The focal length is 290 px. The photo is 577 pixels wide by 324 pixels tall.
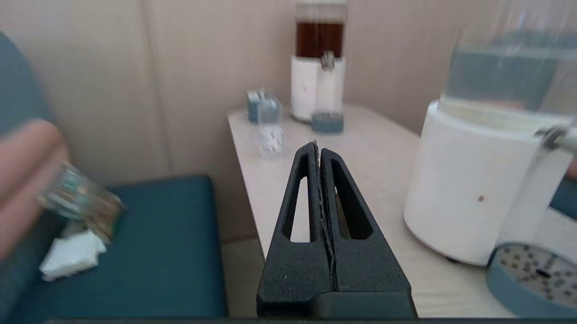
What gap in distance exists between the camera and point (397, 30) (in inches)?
53.34

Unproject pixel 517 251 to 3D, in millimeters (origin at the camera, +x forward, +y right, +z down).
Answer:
(449, 353, 129)

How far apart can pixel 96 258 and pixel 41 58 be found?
29.47 inches

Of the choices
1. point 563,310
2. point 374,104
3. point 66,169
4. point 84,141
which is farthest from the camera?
point 374,104

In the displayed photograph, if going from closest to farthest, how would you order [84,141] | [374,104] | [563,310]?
[563,310] < [84,141] < [374,104]

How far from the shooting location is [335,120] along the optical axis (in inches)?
40.83

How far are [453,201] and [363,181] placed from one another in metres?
0.293

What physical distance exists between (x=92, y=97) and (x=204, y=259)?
806mm

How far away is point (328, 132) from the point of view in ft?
3.429

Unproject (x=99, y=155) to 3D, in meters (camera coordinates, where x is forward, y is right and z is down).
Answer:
(1.272, -0.824, -0.052)

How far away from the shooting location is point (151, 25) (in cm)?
109.6

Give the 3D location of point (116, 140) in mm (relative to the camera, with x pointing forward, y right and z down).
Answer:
(1265, -743, -118)

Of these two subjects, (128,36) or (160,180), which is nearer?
(128,36)

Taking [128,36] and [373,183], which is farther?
[128,36]

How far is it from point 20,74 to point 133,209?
57.7cm

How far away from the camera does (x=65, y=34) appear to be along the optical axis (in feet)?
3.385

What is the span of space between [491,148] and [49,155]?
1.208 m

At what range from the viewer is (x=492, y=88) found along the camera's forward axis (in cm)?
38.1

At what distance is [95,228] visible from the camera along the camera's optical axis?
0.961 m

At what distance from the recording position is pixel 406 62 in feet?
4.757

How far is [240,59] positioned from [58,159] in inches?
30.41

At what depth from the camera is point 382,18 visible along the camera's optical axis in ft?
4.292

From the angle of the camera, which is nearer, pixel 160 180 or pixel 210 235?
pixel 210 235
